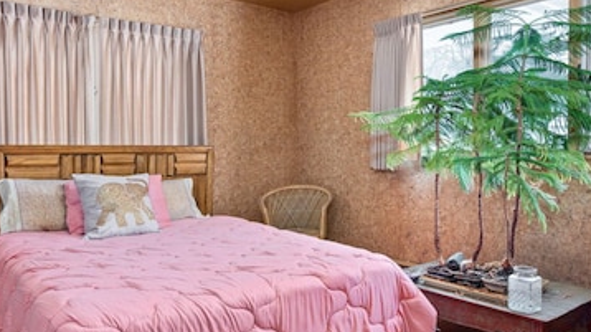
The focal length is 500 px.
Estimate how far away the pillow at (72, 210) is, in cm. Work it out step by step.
Edges: (72, 181), (75, 234)
Physical size ≈ 36.0 cm
Apparent size = √((75 - 72)² + (234 - 181)²) = 53 px
Distance from the camera = focal length × physical size / apparent size = 500 × 36.0 / 53 = 339.6 cm
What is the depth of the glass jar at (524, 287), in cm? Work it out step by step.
Edges: (524, 265), (524, 314)
Physical size ≈ 24.2 cm
Apparent size = 314 - 265 = 49 px
Distance from the camera = focal length × physical size / apparent size = 500 × 24.2 / 49 = 246.9 cm
